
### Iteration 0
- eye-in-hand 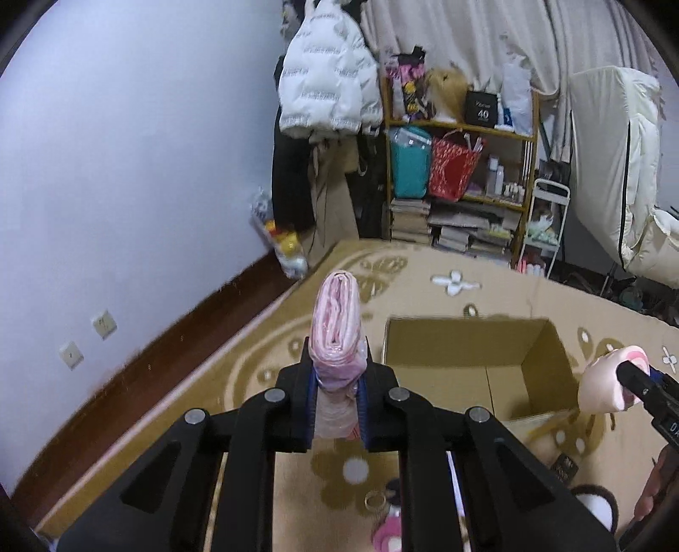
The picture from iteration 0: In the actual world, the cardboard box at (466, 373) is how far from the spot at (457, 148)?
That's roughly 0.906 metres.


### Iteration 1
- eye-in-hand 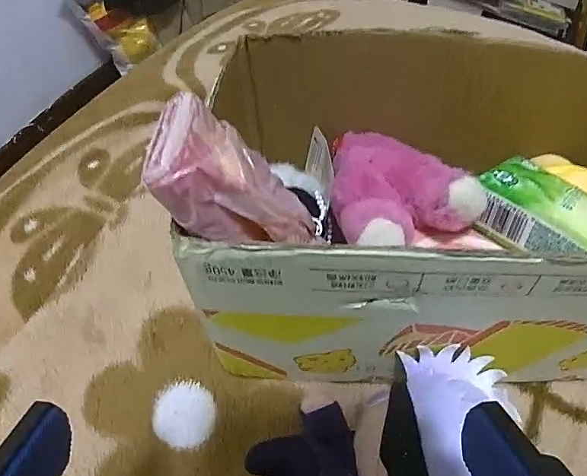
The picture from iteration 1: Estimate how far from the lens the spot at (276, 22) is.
0.537 metres, roughly.

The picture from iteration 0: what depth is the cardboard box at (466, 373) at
Estimated at 0.347 metres.

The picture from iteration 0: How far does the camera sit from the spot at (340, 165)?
Approximately 1.134 metres.

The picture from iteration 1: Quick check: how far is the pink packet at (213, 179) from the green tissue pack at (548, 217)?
0.140 metres

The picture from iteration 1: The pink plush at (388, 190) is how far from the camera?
Estimated at 0.200 metres.

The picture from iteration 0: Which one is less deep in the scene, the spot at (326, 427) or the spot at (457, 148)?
The spot at (326, 427) is the nearer one.

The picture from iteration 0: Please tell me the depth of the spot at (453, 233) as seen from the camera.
Estimated at 1.181 metres.

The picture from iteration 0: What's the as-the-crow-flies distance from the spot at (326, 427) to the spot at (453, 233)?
They're about 1.244 metres apart.

